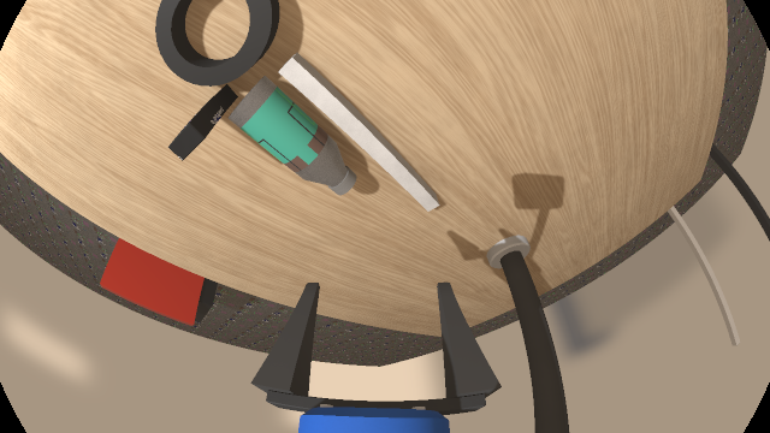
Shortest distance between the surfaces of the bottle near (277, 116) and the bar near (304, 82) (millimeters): 11
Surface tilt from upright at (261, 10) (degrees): 90
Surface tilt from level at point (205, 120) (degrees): 90
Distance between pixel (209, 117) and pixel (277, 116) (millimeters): 58
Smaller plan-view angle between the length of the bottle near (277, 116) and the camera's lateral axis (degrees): 55
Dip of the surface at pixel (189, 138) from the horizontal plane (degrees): 0
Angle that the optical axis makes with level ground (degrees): 41
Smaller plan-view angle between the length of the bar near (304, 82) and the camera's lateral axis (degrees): 53
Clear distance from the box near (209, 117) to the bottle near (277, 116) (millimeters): 5
